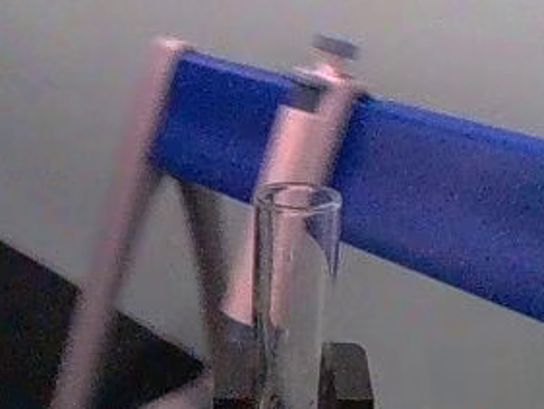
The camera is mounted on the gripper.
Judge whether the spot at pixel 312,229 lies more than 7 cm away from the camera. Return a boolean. True
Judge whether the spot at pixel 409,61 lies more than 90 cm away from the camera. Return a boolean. False
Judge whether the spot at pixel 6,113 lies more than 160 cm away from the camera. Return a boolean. False
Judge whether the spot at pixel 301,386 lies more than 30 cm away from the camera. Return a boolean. False
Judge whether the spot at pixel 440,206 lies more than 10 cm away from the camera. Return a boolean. True
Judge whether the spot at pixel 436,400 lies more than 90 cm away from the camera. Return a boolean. False
